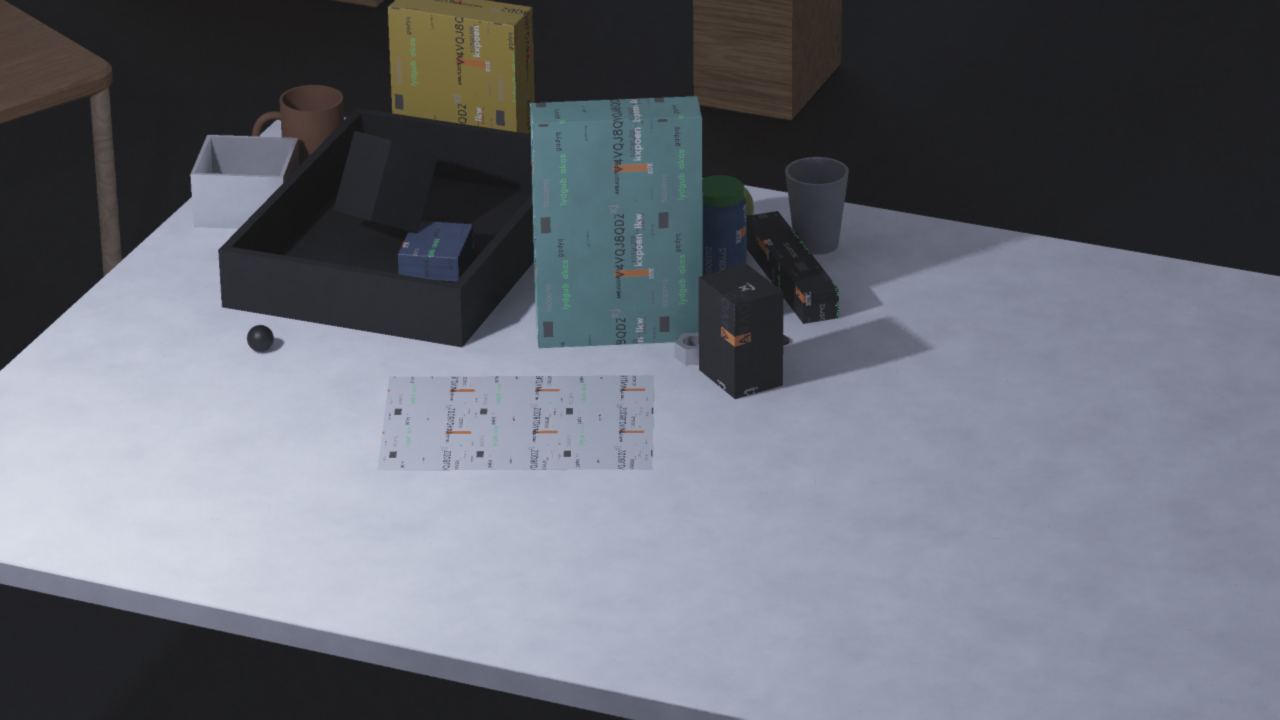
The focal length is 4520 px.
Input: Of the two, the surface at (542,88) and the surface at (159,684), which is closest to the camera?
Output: the surface at (159,684)
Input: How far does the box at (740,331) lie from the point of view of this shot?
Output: 16.3 feet
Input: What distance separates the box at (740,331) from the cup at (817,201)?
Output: 1.1 feet
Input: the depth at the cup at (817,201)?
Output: 17.3 feet
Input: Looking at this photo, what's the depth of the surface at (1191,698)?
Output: 14.7 feet
